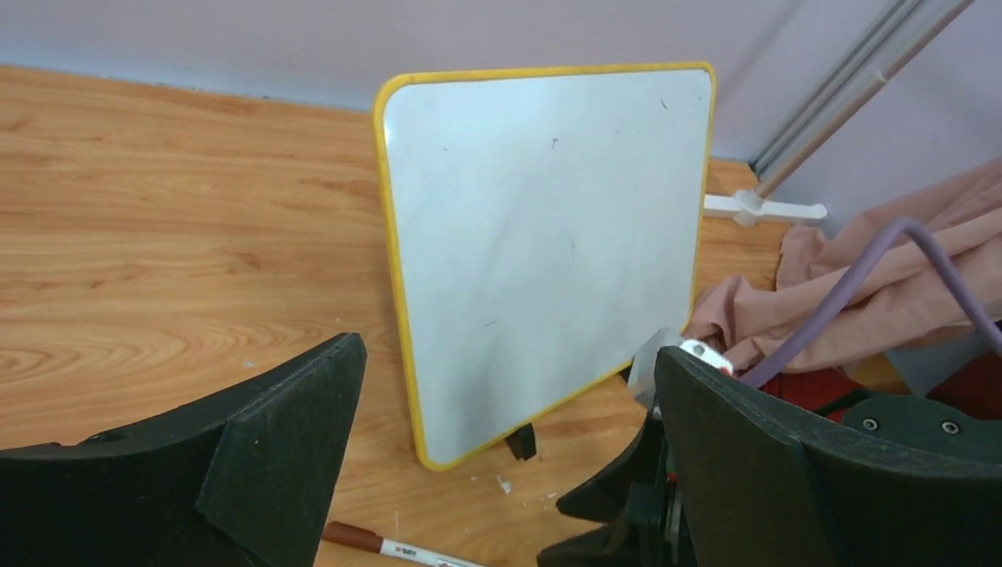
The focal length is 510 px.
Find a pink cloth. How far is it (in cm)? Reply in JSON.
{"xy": [903, 312], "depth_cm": 42.4}
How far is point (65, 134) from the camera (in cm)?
47.6
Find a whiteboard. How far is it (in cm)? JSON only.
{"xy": [544, 160], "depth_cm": 36.3}
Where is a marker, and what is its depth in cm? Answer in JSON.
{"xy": [343, 534], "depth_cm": 35.3}
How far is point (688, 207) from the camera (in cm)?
50.3
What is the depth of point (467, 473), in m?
0.42
